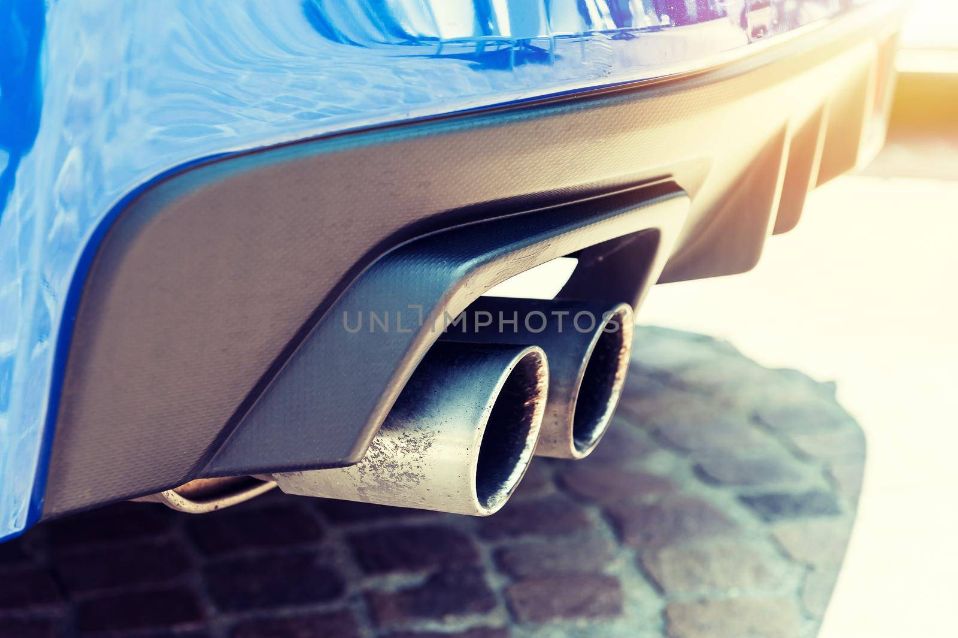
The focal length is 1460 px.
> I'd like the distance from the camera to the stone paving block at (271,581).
108.6cm
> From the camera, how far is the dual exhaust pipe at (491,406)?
80.0cm
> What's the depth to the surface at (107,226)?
67.7cm
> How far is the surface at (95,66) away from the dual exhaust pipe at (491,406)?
27.7cm
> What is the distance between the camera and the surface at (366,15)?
70.8cm
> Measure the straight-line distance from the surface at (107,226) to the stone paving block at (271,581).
47.3cm
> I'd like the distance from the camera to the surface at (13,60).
67.7cm
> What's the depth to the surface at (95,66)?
67.3cm
